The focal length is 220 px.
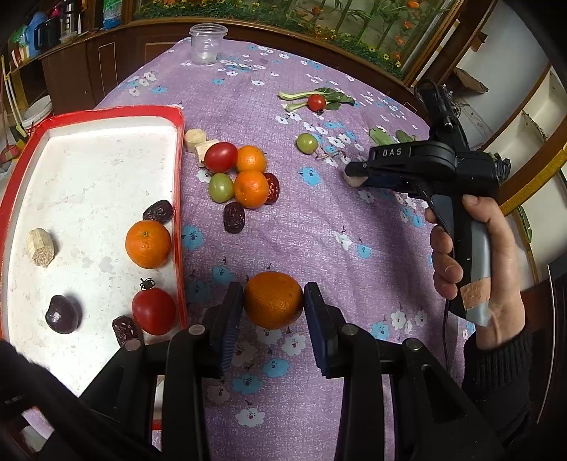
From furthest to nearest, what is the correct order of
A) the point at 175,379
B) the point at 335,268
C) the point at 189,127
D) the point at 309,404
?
the point at 189,127, the point at 335,268, the point at 309,404, the point at 175,379

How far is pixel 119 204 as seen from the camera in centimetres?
16.4

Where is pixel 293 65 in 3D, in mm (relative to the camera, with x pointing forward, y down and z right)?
(449, -438, 54)

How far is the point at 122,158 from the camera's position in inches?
7.17

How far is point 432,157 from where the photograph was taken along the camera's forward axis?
0.13m

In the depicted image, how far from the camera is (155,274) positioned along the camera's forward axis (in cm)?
15.3

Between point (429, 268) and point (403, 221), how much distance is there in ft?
0.27

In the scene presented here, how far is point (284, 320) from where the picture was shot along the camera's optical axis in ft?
0.36

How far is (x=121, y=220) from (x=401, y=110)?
78.3cm

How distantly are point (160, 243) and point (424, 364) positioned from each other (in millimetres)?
164

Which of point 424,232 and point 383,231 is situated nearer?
point 383,231

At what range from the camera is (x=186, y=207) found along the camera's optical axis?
188 mm

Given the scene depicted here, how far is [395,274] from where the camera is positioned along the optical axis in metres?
0.23

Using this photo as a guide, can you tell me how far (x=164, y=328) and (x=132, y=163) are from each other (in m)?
0.17

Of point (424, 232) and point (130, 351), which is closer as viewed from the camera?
point (130, 351)

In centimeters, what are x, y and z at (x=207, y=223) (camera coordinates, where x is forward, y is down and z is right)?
(19.0, -0.8, -5.8)

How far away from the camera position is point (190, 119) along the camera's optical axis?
24.8 centimetres

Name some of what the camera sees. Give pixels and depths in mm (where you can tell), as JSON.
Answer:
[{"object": "clear plastic cup", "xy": [207, 44]}, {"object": "red-rimmed white tray", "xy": [175, 198], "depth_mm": 168}, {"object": "pale chunk", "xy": [41, 242]}, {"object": "tomato", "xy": [153, 311], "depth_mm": 119}]
